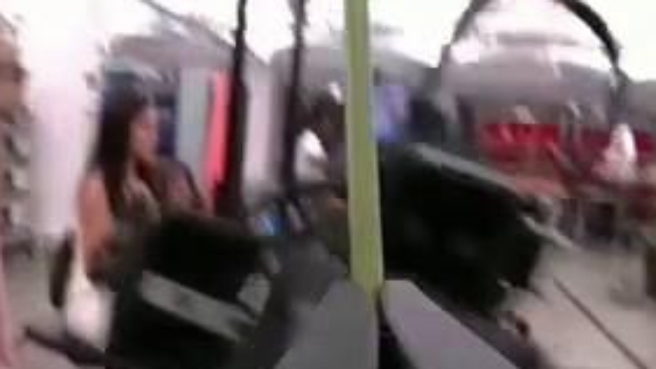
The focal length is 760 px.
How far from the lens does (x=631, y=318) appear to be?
5.191 meters

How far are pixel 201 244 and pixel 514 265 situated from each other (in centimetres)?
10.6

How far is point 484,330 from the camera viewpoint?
9.14 inches

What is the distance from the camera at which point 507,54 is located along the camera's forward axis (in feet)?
15.058

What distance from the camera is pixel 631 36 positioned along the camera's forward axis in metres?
4.456

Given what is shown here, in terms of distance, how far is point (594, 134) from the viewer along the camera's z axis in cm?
468.9

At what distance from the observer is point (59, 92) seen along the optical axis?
13.153ft

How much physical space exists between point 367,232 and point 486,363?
0.033 meters

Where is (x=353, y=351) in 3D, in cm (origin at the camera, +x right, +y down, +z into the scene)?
(0.3, 1.9, 8.4)

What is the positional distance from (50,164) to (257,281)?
4.044 meters

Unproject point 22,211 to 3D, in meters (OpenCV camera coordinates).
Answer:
(-1.640, 0.145, 3.955)

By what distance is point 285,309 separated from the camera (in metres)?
0.249

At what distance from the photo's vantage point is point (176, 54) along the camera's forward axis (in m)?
4.343

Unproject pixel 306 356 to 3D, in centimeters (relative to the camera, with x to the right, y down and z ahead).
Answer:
(-0.2, 1.9, 8.2)

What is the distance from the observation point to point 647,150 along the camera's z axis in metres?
4.672
